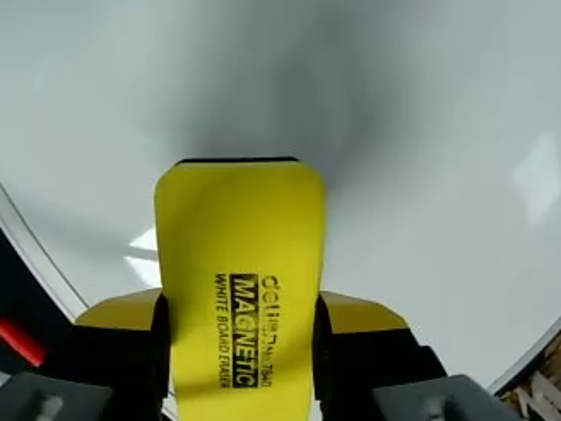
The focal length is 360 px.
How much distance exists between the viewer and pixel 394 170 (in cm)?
17.8

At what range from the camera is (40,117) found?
0.15m

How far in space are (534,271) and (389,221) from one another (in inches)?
5.45

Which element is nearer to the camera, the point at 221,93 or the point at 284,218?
the point at 284,218

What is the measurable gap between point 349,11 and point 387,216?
106 millimetres

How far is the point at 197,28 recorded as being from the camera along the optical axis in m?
0.15

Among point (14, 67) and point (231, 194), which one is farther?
point (14, 67)

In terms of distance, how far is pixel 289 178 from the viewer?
92mm

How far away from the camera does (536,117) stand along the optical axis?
0.18 meters

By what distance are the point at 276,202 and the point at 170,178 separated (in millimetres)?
28

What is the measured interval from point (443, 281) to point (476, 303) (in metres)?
0.04

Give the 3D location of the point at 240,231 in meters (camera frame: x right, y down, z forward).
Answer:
(-0.010, 0.006, 0.093)

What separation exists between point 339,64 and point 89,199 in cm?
14.0

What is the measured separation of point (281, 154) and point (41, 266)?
0.14 m

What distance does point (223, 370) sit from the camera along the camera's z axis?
102 millimetres

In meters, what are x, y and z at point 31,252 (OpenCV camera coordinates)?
(-0.135, 0.030, 0.165)

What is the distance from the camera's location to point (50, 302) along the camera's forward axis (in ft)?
0.58

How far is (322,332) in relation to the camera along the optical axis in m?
0.09

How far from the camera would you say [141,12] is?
5.61 inches

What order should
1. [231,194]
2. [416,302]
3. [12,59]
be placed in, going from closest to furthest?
[231,194], [12,59], [416,302]

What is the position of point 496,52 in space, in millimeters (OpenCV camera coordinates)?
(131, -84, 170)

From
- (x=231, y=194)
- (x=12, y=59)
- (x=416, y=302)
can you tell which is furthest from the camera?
(x=416, y=302)

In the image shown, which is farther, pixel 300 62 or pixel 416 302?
pixel 416 302
